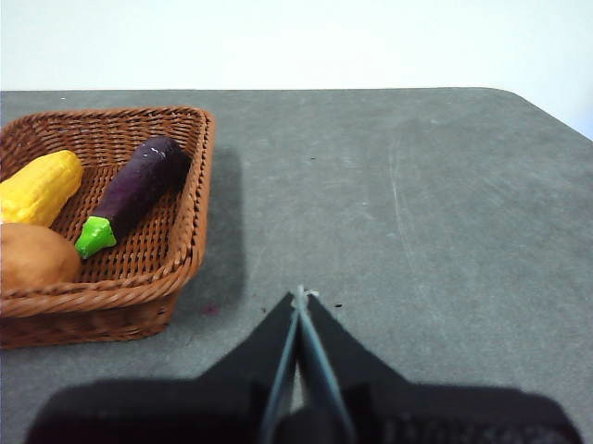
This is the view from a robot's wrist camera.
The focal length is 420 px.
Measured from the camera, the basket at pixel (190, 237) is 10.1 in away.
For the point at (513, 242) versus the point at (417, 84), the deeper object is the point at (417, 84).
The estimated distance from the point at (316, 229) to the basket at pixel (190, 237) is 5.1 in.
